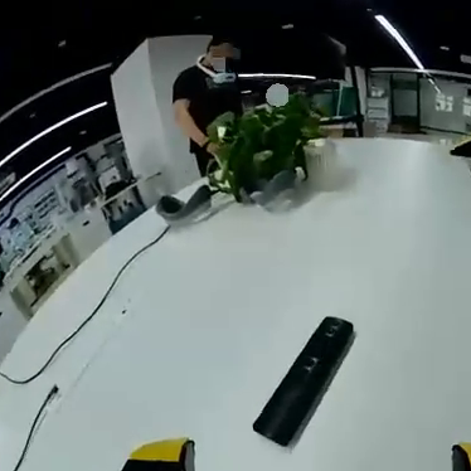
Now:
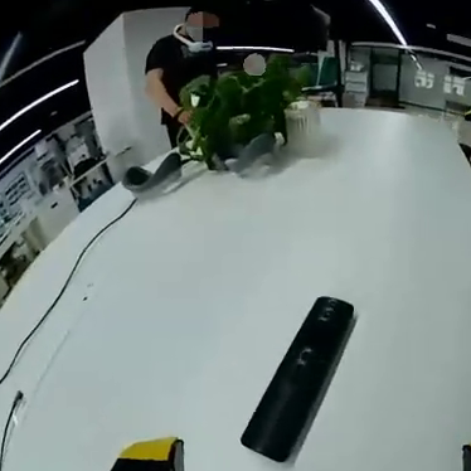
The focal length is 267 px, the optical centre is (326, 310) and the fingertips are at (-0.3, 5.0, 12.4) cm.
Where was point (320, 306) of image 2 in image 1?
[325, 324]
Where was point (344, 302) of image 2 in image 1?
[345, 321]
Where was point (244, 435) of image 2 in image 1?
[257, 421]
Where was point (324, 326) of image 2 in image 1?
[328, 340]
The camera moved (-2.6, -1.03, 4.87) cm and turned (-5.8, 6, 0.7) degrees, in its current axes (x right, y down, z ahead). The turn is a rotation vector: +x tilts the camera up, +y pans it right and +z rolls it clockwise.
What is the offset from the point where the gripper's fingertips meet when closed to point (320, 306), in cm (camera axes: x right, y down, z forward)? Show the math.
In image 1: (325, 324)
Lens distortion: small
Corrected for the turn = (325, 324) rotated by (5.8, -6, -0.7) degrees = (297, 297)
Parallax in x = 297 - 320 = -23 px
Pixels from centre = 297 - 326 = -29 px
Depth = (focal length · move right - pixels from centre · move ahead) / parallax = (267 · (-2.6) - (-29) · 4.87) / (-23) = (-694.2 - (-141.23)) / (-23) = -552.97 / (-23) = 24.0 cm
Right of the camera = (x - centre x) · depth / focal length = (320 - 326) · 24.0 / 267 = -0.5 cm
Down from the camera = (y - centre y) · depth / focal length = (306 - 310) · 24.0 / 267 = -0.4 cm
From the fingertips = (right, down, depth) - fingertips = (-0.5, -0.4, 24.0) - (-0.3, 5.0, 12.4) = (-0.2, -5.4, 11.6) cm
If I closed now, would that point be between the fingertips? no
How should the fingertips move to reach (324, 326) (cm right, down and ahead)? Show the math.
In image 1: (328, 340)
Lens distortion: small
Corrected for the turn = (328, 340) rotated by (5.8, -6, -0.7) degrees = (300, 313)
Parallax in x = 300 - 324 = -24 px
Pixels from centre = 300 - 326 = -26 px
Depth = (focal length · move right - pixels from centre · move ahead) / parallax = (267 · (-2.6) - (-26) · 4.87) / (-24) = (-694.2 - (-126.62)) / (-24) = -567.58 / (-24) = 23.6 cm
Right of the camera = (x - centre x) · depth / focal length = (324 - 326) · 23.6 / 267 = -0.2 cm
Down from the camera = (y - centre y) · depth / focal length = (326 - 310) · 23.6 / 267 = 1.4 cm
From the fingertips = (right, down, depth) - fingertips = (-0.2, 1.4, 23.6) - (-0.3, 5.0, 12.4) = (0.1, -3.6, 11.2) cm
If I closed now, would that point be between the fingertips? no
